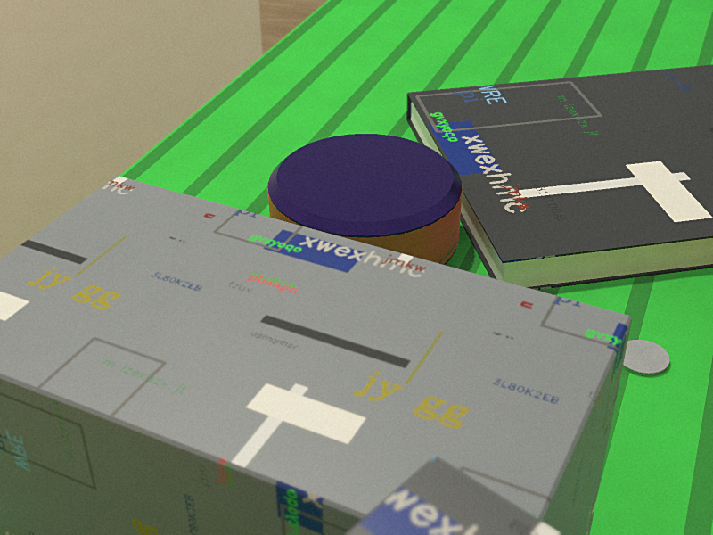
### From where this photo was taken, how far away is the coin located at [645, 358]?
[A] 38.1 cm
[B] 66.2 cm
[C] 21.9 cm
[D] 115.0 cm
[A]

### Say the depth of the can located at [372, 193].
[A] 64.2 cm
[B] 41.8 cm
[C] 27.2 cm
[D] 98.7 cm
[B]

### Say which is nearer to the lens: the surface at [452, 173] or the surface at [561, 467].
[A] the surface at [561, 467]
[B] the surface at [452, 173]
[A]

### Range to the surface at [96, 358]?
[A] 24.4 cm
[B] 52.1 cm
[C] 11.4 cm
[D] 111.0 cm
[A]

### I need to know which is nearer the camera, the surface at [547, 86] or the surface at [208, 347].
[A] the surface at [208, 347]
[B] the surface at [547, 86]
[A]

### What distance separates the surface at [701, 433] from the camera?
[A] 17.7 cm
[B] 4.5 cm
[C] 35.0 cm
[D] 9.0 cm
[C]

